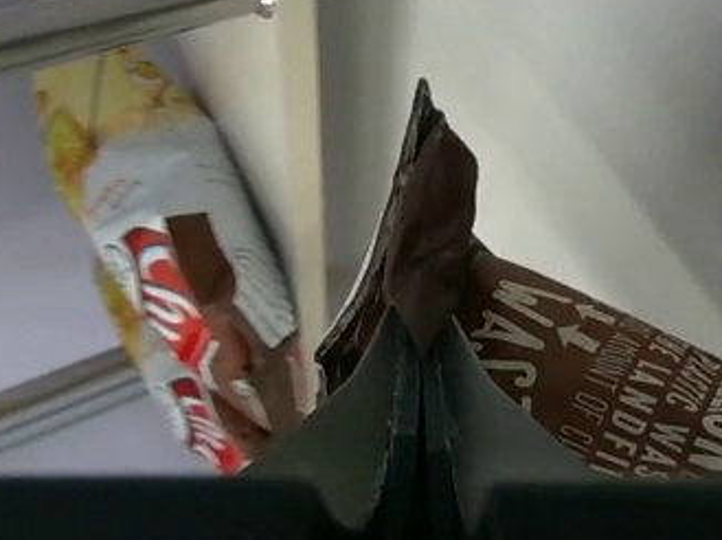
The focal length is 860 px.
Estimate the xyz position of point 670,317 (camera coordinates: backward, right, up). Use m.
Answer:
(-0.265, 0.097, -0.015)

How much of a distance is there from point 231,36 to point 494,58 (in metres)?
0.14

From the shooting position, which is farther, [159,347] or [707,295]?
[159,347]

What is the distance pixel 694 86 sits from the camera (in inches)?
8.53

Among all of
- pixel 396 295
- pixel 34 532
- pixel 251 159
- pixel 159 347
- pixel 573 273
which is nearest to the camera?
pixel 34 532

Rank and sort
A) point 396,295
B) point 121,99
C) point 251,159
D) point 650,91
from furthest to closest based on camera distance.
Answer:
point 121,99 → point 251,159 → point 650,91 → point 396,295

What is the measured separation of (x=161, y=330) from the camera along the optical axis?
18.68 inches

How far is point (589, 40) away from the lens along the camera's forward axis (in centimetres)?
25.2

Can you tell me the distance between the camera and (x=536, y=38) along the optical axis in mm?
279

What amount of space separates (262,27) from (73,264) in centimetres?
59.8

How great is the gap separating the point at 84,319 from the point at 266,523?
969mm

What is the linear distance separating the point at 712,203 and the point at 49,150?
403 mm

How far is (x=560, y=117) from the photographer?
28.3 centimetres

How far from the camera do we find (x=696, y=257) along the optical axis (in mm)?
241

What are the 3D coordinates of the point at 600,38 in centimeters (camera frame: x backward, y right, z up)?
(-24.7, 7.1, 6.9)

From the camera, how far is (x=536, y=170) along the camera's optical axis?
12.20 inches

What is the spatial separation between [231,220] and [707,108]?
0.920 feet

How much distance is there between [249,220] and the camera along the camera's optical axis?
458mm

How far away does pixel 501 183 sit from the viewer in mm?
341

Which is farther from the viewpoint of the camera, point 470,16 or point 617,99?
point 470,16

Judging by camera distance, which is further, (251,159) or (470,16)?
(251,159)

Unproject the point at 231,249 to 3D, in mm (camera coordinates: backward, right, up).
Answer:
(-440, -64, 11)
